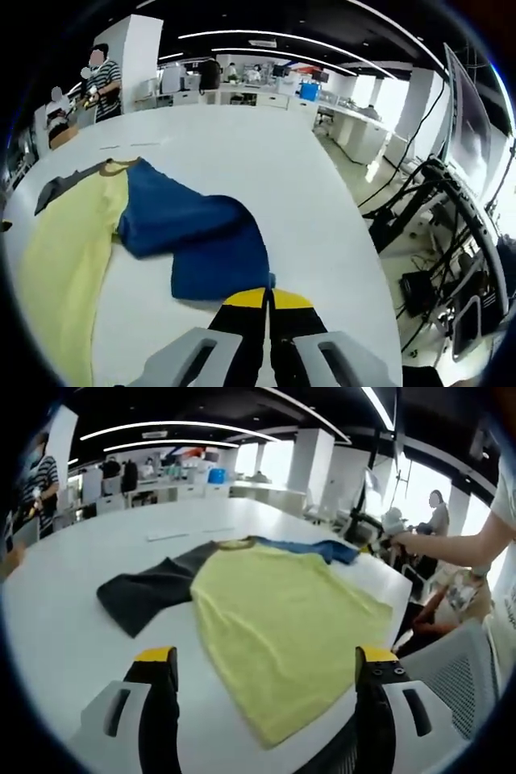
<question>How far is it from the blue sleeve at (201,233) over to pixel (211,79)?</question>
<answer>231.7 cm</answer>
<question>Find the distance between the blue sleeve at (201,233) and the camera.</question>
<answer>18.4 cm</answer>
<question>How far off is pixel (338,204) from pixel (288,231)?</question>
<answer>12.2 cm</answer>
